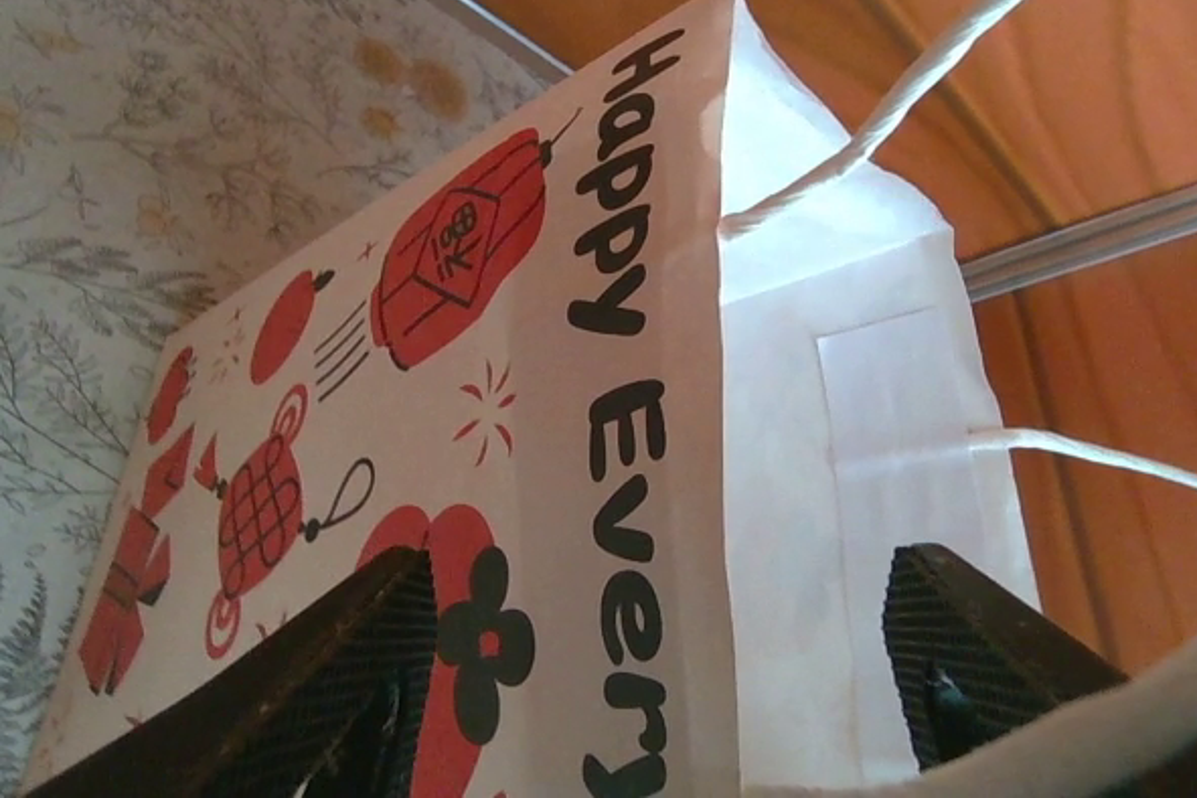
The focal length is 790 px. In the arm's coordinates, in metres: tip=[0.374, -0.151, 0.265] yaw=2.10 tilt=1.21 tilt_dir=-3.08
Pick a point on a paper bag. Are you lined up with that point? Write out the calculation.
Paper bag: at (659, 489)
Spot straight below the gripper: (21, 695)
Error right in the image ≈ 0.010 m
Error up in the image ≈ 0.016 m
Image right, in the arm's axes = (cos(yaw), sin(yaw)) = (cos(2.10), sin(2.10)) = (-0.505, 0.863)
Image up, in the arm's axes = (-sin(yaw), cos(yaw)) = (-0.863, -0.505)
Move = error right × image right + error up × image up = 0.010 × (-0.505, 0.863) + 0.016 × (-0.863, -0.505) = (-0.019, 0.001) m
Goal = tip + move = (0.374, -0.151) + (-0.019, 0.001) = (0.355, -0.150) m
Distance to move = √((-0.019)² + 0.001²) = 0.019 m
Lined up (within 0.02 m)? 0.019 < 0.02, so yes
